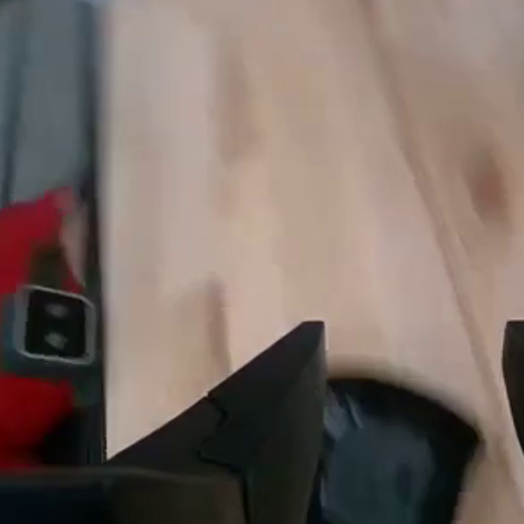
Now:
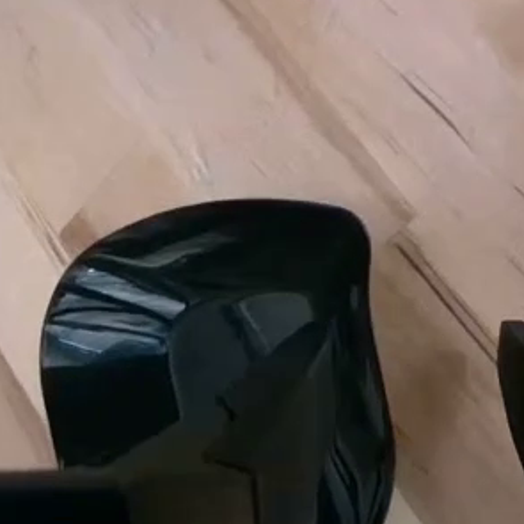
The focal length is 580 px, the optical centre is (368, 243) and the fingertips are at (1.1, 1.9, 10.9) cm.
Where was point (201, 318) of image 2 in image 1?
[358, 440]
